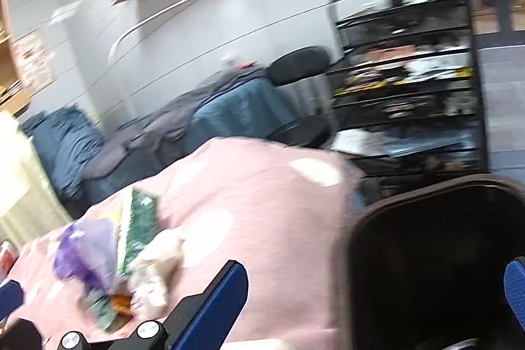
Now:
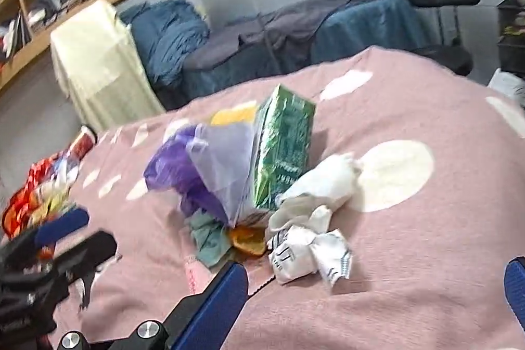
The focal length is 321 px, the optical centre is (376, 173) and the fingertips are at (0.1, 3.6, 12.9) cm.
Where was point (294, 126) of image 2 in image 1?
[142, 215]
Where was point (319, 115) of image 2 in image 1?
[166, 205]
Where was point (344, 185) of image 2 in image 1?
[169, 251]
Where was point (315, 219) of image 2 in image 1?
[149, 276]
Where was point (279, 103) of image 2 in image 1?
[132, 200]
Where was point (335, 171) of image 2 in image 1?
[164, 242]
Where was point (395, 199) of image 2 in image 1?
[205, 253]
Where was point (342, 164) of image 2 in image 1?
[169, 236]
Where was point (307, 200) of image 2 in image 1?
[146, 265]
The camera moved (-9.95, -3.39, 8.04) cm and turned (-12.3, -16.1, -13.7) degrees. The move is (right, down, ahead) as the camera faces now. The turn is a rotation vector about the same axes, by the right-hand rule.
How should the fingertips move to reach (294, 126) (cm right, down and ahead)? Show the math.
In image 1: (142, 215)
Lens distortion: too large to triangulate
Depth ≈ 26.3 cm
Right of the camera ≈ -7.0 cm
Down from the camera ≈ -4.0 cm
Offset = (right, down, depth) - fingertips = (-7.0, -4.0, 26.3) - (0.1, 3.6, 12.9) = (-7.1, -7.6, 13.4) cm
Between the fingers? no
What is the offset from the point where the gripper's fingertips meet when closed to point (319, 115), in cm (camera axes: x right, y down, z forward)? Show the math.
In image 1: (166, 205)
Lens distortion: too large to triangulate
Depth ≈ 33.0 cm
Right of the camera ≈ -6.0 cm
Down from the camera ≈ -6.1 cm
Offset = (right, down, depth) - fingertips = (-6.0, -6.1, 33.0) - (0.1, 3.6, 12.9) = (-6.1, -9.7, 20.1) cm
Between the fingers? no
